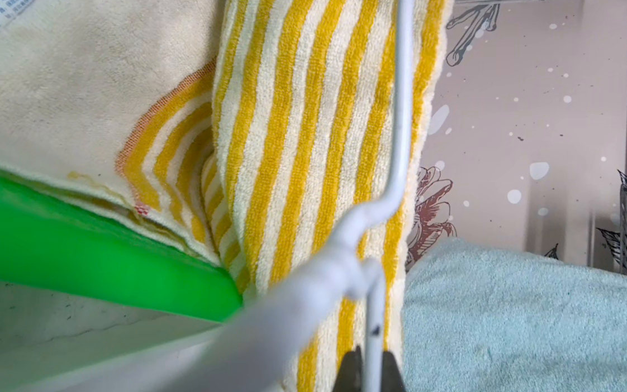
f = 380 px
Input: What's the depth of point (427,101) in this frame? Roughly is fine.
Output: Approximately 16 centimetres.
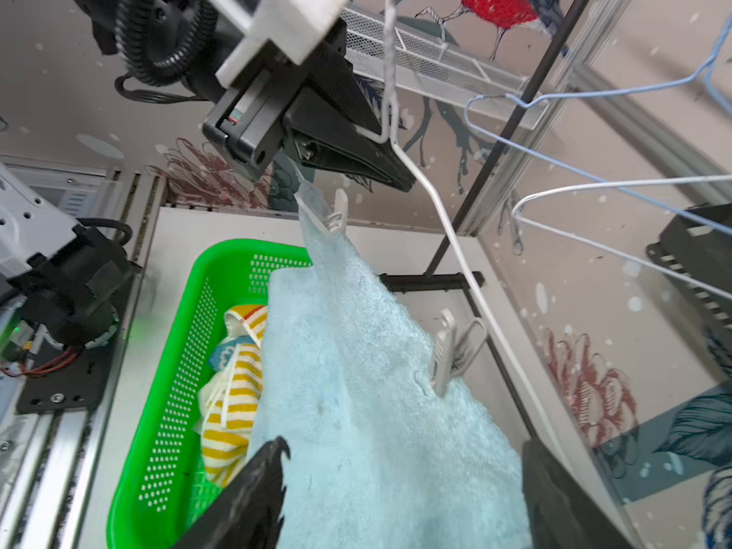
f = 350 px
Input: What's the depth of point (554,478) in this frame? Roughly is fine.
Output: Approximately 8 centimetres.
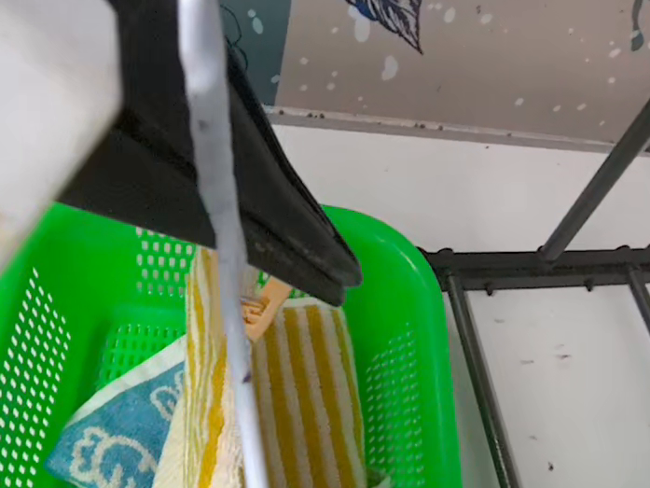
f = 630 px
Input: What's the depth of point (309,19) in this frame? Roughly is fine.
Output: Approximately 62 centimetres.
